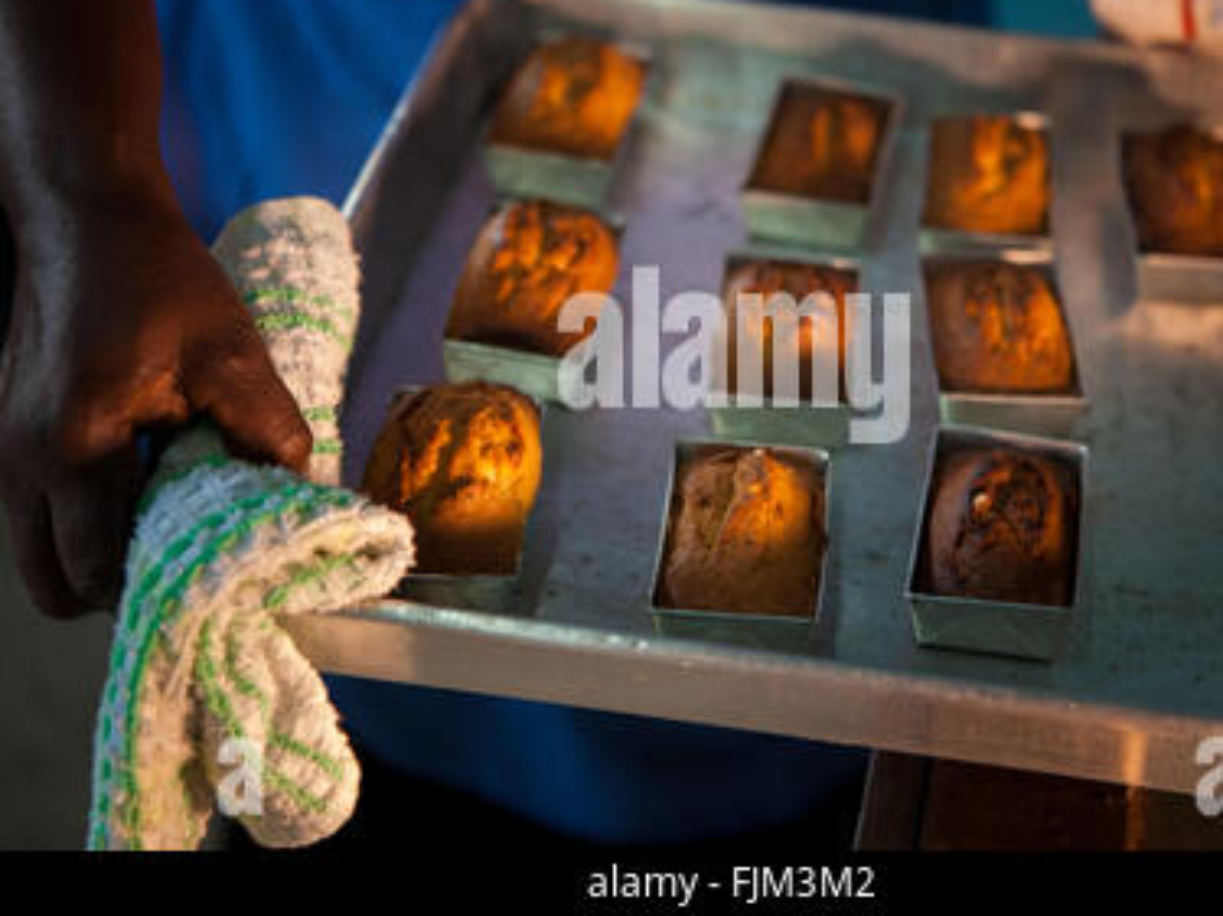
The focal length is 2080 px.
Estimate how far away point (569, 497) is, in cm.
92.3
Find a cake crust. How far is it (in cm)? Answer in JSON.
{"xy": [461, 474], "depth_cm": 87.4}
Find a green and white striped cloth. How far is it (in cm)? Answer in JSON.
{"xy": [246, 578], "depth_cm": 75.5}
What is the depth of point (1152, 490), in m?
0.935
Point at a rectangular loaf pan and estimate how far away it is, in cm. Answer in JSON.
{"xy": [464, 581], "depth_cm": 84.5}
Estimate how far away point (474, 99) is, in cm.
112.1
